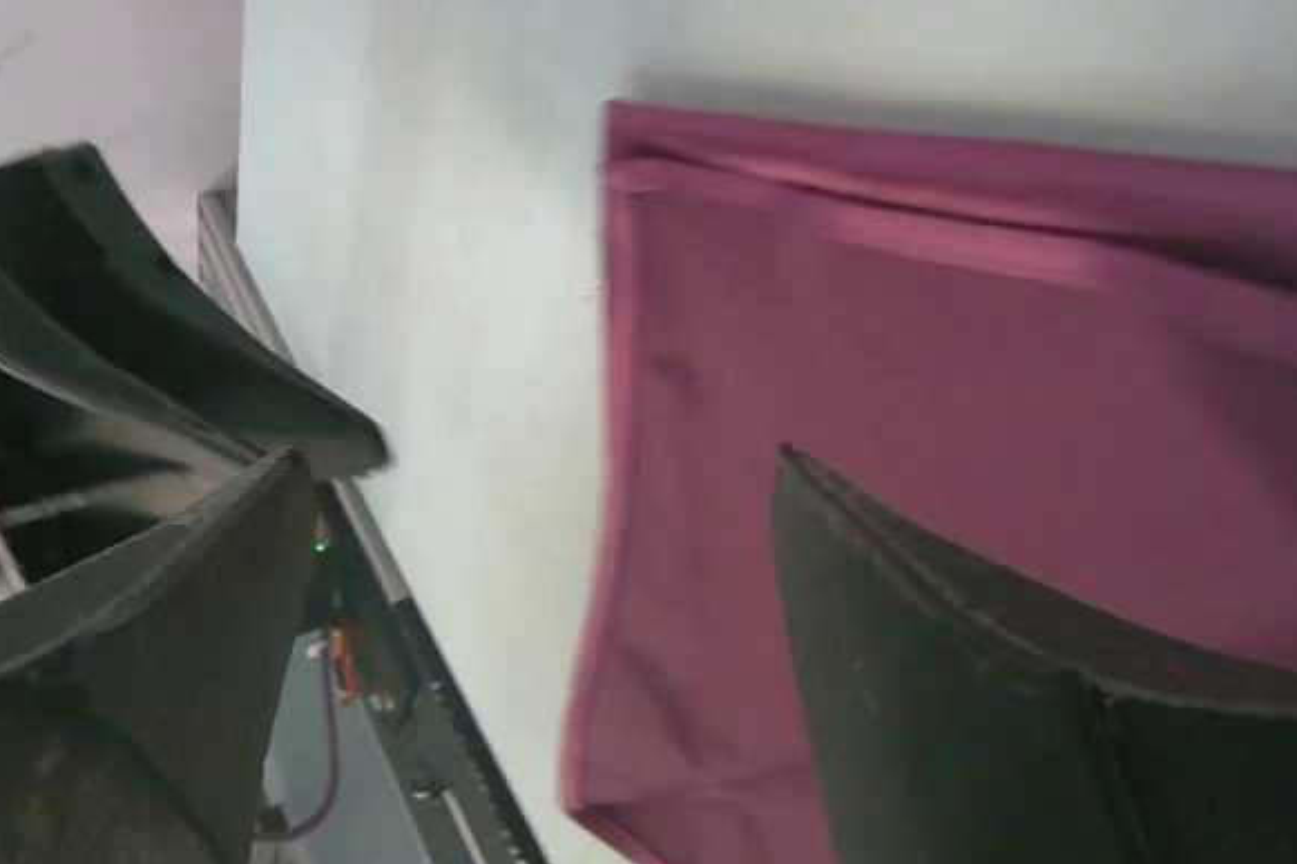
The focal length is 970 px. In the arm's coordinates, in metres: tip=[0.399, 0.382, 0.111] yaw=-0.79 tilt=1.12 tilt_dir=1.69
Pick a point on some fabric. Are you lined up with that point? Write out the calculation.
Fabric: at (1130, 360)
Going straight down, the gripper lands at: (929, 361)
Offset right in the picture ≈ 0.040 m
Offset up in the picture ≈ 0.011 m
Picture right, in the arm's axes = (cos(yaw), sin(yaw)) = (cos(-0.79), sin(-0.79)) = (0.704, -0.710)
Picture up, in the arm's axes = (-sin(yaw), cos(yaw)) = (0.710, 0.704)
Move = offset right × picture right + offset up × picture up = 0.040 × (0.704, -0.710) + 0.011 × (0.710, 0.704) = (0.036, -0.021) m
Goal = tip + move = (0.399, 0.382) + (0.036, -0.021) = (0.435, 0.361) m
Length of the move = √(0.036² + (-0.021)²) = 0.042 m
Lined up (within 0.02 m)? 0.042 ≥ 0.02, so no
